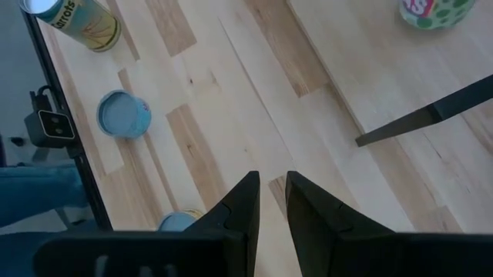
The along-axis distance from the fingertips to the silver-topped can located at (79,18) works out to 27 cm.
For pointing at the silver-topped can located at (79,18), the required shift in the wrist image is up.
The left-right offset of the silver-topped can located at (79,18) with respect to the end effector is 24 cm to the left.
